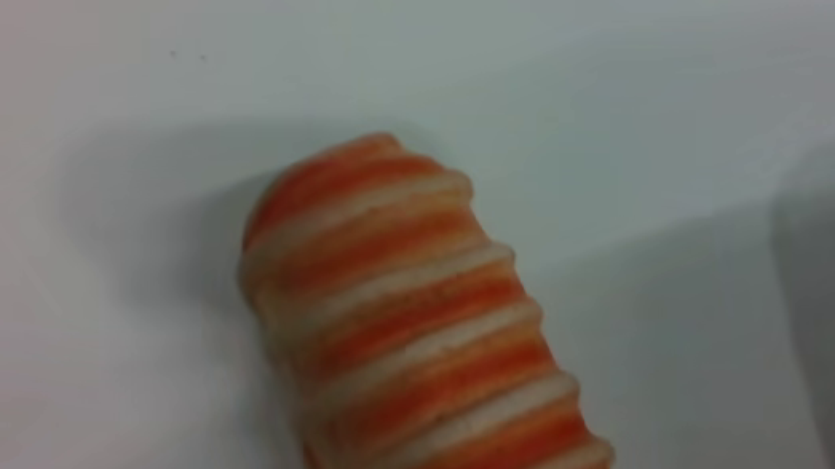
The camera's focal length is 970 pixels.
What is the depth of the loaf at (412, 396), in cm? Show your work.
Physical span ≈ 6.1 cm
Endpoints: (301, 449), (542, 335)
Span in pixels = √((542 − 301)² + (449 − 335)²) = 267 px
Distance = focal length × physical span ÷ span in pixels = 970 × 6.1 ÷ 267 = 22.2 cm
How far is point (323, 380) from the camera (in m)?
0.215
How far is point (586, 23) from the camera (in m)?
0.298
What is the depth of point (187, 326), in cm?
25.2
